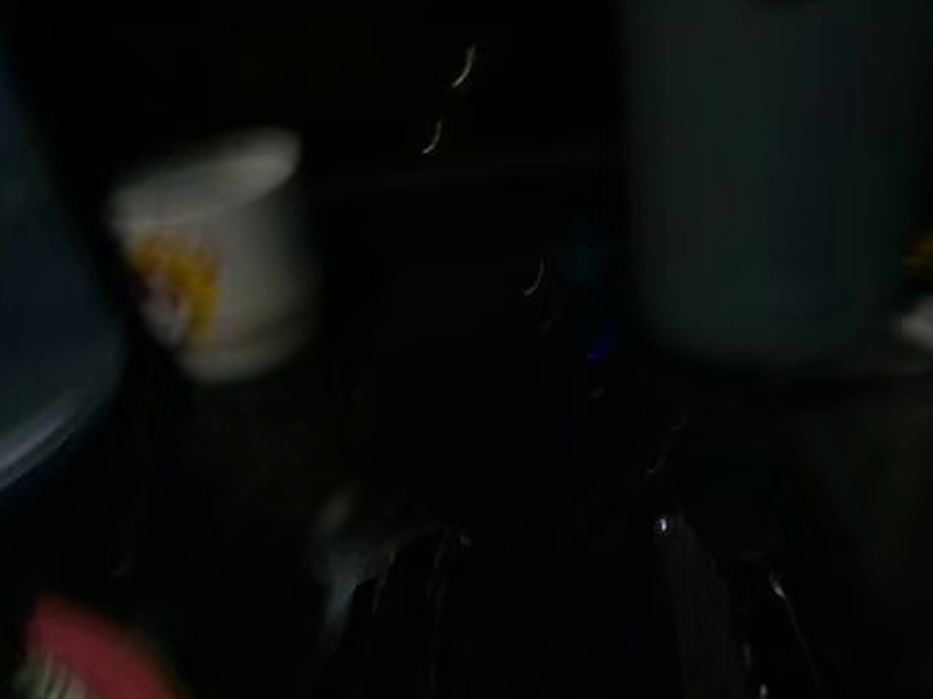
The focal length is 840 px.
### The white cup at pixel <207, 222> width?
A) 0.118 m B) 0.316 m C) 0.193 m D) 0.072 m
D

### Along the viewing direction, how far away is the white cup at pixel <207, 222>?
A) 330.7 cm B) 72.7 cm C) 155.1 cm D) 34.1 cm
D

